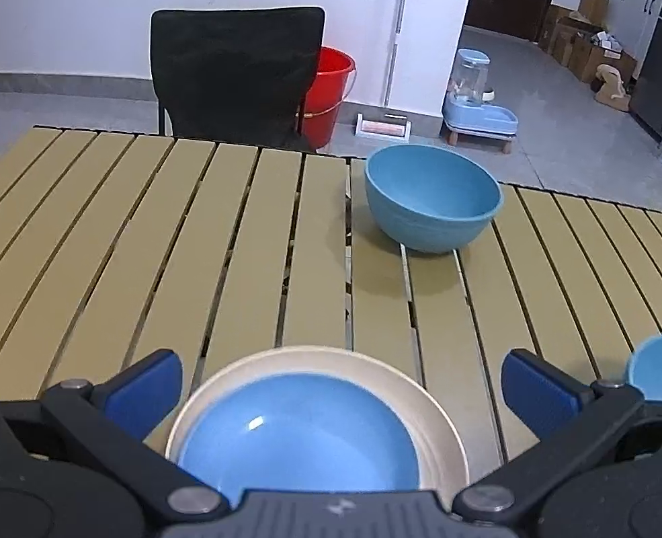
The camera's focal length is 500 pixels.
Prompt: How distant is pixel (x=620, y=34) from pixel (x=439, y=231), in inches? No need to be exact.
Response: Roughly 145 in.

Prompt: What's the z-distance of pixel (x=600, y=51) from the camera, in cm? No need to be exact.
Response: It's about 286 cm away.

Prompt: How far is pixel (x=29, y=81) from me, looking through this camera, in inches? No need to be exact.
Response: I'd estimate 70 in.

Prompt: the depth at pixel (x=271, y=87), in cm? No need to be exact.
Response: The camera is 99 cm from pixel (x=271, y=87).

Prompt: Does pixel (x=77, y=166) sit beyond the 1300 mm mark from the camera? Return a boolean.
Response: False

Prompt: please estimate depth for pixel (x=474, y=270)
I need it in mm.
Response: About 512 mm from the camera.

